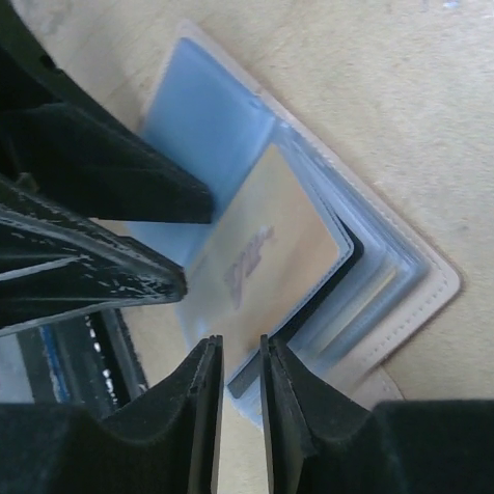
Is the gold card less than 70 millimetres from the gripper's fingertips?
Answer:
Yes
